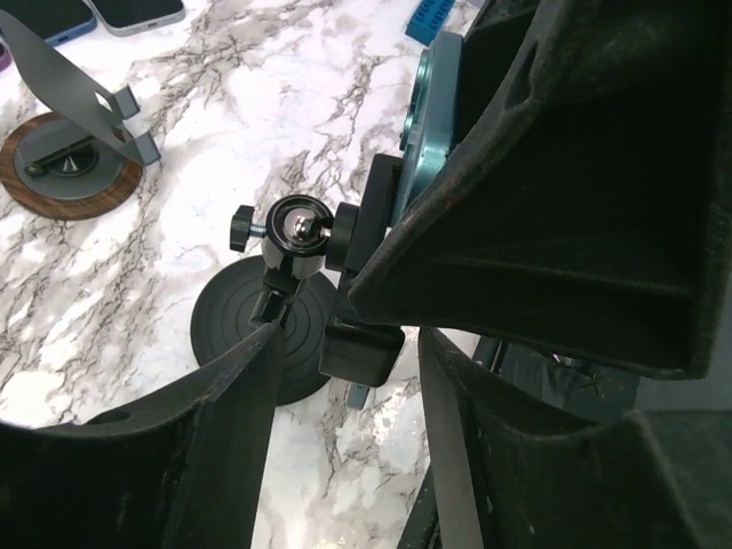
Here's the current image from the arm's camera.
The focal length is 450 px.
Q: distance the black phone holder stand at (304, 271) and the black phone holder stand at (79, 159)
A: Close to 254 mm.
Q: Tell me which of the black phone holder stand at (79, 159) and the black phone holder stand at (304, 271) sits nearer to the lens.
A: The black phone holder stand at (304, 271) sits closer.
